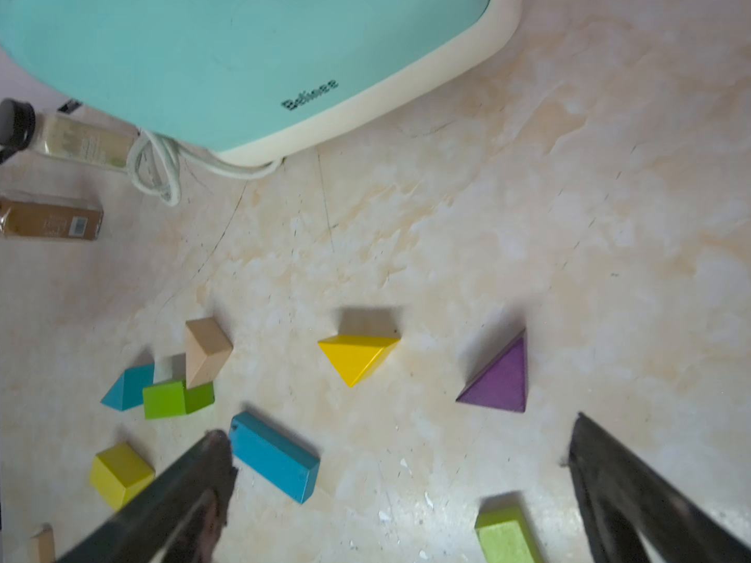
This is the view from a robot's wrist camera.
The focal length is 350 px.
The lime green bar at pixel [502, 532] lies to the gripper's right.
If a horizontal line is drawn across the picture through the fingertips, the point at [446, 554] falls below it.
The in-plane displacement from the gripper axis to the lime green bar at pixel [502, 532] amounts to 6.1 centimetres right and 16.0 centimetres down.
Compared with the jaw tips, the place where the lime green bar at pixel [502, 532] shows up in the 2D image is lower.
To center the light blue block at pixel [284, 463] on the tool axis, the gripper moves 10.2 centimetres left and 19.2 centimetres down.
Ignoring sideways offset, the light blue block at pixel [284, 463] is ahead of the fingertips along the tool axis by 12.4 centimetres.
